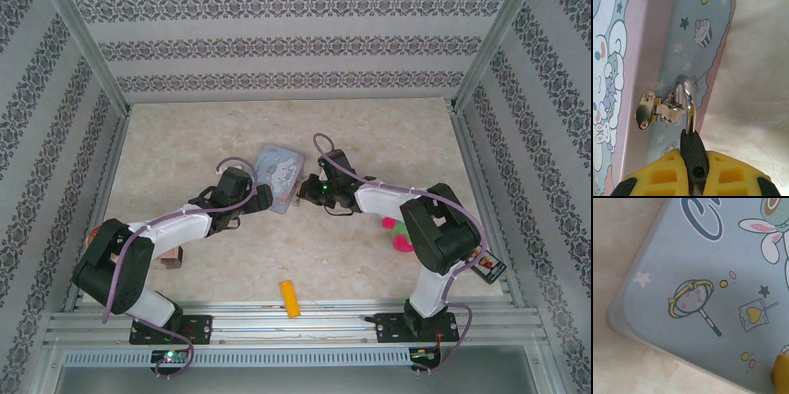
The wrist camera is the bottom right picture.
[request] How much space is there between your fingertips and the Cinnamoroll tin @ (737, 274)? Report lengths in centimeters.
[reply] 5.0 cm.
